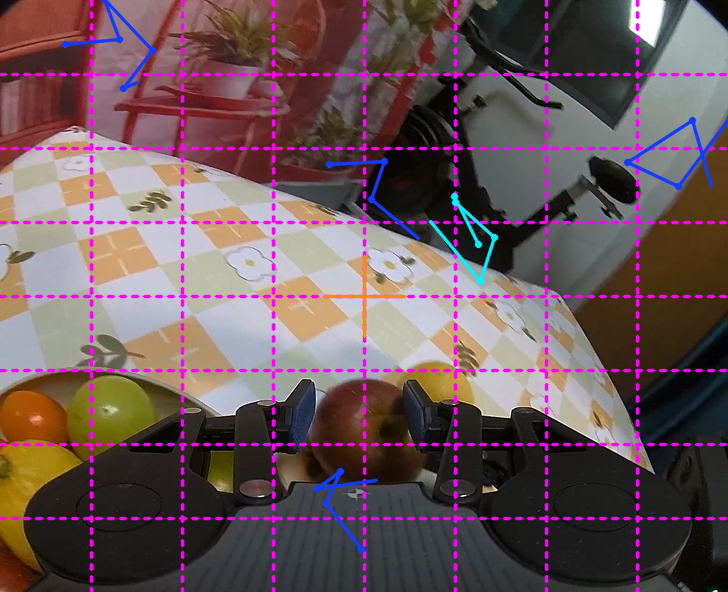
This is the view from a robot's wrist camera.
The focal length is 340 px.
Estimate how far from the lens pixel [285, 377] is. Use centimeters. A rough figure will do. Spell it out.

Twenty-two centimetres

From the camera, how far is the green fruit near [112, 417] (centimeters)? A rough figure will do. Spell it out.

Eleven centimetres

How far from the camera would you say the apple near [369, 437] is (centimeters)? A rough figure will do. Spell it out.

Fifteen centimetres

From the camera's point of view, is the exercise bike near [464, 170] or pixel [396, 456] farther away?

The exercise bike near [464, 170]

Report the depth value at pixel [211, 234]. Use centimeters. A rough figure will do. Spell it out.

Twenty-eight centimetres

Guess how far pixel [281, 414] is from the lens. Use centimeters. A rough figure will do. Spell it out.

Ten centimetres

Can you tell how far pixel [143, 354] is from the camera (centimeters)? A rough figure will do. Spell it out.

Eighteen centimetres

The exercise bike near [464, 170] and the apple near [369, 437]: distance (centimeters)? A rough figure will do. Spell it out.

One hundred twenty centimetres

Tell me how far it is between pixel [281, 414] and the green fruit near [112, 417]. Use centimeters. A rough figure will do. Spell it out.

Eight centimetres

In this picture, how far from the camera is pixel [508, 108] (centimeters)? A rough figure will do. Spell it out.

One hundred seventeen centimetres

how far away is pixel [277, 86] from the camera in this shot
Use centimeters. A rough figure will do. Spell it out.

Sixty-nine centimetres

